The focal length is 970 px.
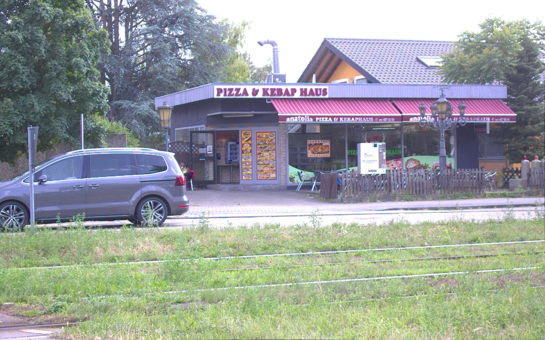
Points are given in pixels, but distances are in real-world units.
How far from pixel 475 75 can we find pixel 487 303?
32.1m

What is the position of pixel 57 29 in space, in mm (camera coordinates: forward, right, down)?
(32424, -7095, -4541)

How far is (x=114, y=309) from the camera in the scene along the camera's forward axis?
8.89m

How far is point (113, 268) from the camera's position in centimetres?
1276

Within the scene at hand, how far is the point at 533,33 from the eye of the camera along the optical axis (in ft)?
128

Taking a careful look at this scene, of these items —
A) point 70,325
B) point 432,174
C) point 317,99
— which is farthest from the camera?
point 317,99

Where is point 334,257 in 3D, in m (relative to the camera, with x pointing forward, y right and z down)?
(14.15, 0.93, 1.31)

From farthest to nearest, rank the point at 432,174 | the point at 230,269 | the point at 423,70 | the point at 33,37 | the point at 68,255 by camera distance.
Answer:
1. the point at 423,70
2. the point at 432,174
3. the point at 33,37
4. the point at 68,255
5. the point at 230,269

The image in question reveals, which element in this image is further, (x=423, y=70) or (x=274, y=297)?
(x=423, y=70)

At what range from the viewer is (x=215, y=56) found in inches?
2572

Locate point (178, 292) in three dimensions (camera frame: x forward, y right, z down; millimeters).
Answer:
(10421, -987, 1344)

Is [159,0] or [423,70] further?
[159,0]

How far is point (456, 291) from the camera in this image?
33.5 feet

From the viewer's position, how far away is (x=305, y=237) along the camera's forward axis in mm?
15751

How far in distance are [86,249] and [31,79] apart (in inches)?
677

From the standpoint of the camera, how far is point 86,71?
31.9 meters

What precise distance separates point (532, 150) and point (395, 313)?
100ft

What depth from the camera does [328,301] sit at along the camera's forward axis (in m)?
9.21

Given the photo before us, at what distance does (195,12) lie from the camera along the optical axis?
196ft

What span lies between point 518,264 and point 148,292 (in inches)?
206

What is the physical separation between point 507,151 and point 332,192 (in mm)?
12893

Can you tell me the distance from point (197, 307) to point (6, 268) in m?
5.59

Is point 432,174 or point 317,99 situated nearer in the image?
point 432,174
